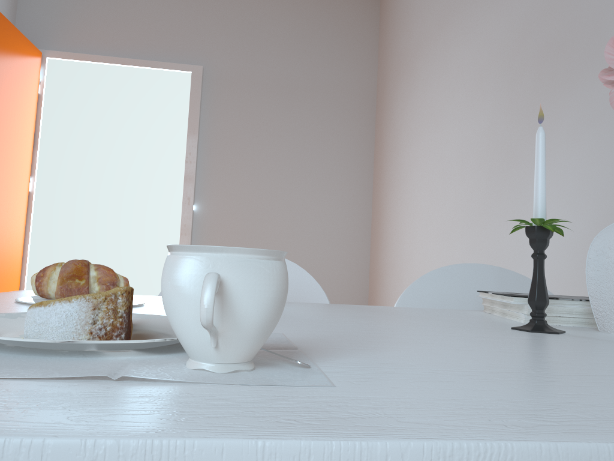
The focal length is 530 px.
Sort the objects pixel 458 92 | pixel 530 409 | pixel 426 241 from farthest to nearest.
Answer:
pixel 426 241, pixel 458 92, pixel 530 409

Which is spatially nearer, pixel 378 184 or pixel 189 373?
pixel 189 373

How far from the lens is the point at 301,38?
11.2ft

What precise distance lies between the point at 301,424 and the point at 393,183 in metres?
2.86

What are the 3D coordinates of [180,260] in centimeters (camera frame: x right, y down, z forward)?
(-6, 2, 30)

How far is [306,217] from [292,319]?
2.67 m

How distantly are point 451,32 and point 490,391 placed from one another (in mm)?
2324

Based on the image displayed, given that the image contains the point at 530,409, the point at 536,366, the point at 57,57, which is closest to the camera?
the point at 530,409

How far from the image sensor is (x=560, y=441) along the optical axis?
0.20m

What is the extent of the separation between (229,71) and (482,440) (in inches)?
131

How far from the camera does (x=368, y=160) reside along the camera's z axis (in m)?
3.40

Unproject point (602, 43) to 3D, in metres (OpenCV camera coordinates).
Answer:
(0.81, -0.47, 1.38)

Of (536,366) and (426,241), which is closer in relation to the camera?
(536,366)

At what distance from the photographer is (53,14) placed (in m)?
3.20

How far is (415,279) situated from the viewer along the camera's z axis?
257cm

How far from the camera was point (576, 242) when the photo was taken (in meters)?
1.43

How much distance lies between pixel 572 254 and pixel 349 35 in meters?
2.43

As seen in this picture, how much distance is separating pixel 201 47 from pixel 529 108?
2.21 metres

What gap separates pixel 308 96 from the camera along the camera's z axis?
11.1 ft

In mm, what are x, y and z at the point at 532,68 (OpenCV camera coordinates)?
(768, -496, 1693)

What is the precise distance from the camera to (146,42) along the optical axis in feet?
10.7

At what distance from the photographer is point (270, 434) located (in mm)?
193
